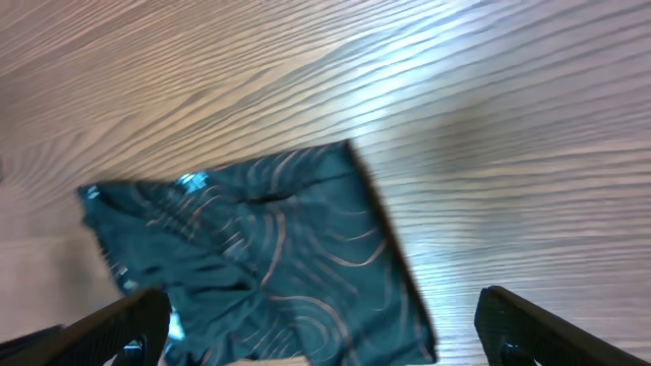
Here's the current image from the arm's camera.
camera-to-pixel (549, 231) distance - 260 mm
pixel (231, 296) distance to camera - 364 mm
Distance (pixel (608, 323), pixel (499, 49)) - 237 mm
pixel (102, 207) or pixel (73, 306) in front - pixel (102, 207)
nearer to lens (pixel (608, 323) / pixel (176, 106)) - pixel (608, 323)
distance pixel (73, 306) to pixel (549, 231) - 628 mm
pixel (499, 49) z-depth - 236 mm
